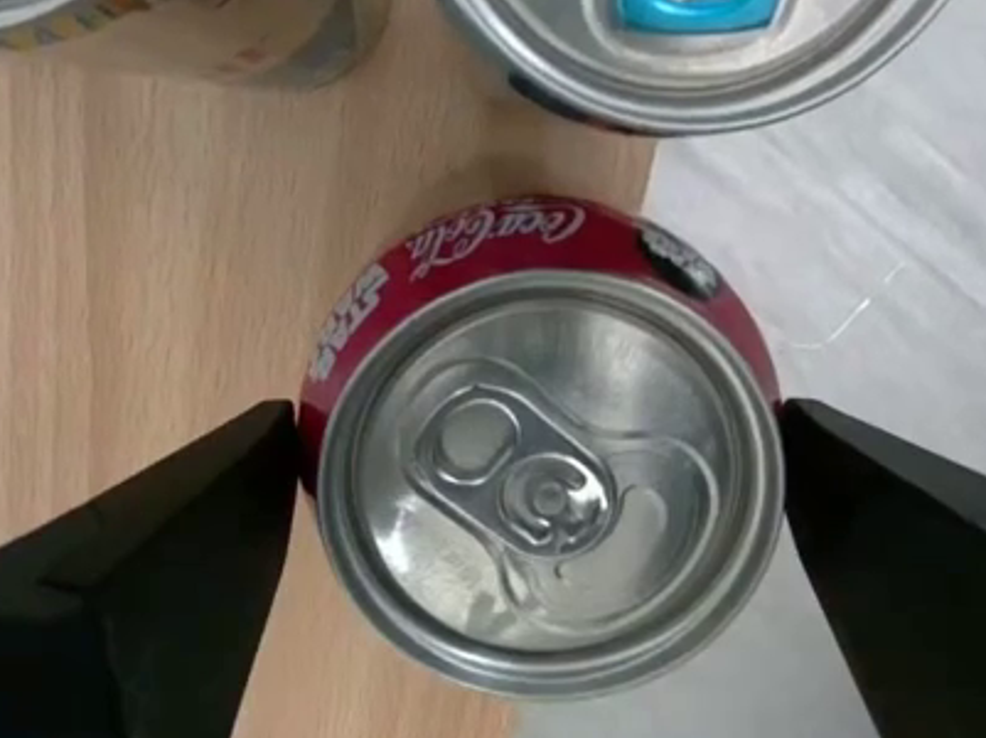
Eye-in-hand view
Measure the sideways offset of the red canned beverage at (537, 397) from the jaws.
0.3 centimeters left to line up with the red canned beverage at (537, 397).
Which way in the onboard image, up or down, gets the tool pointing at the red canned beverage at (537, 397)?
The gripper should go up.
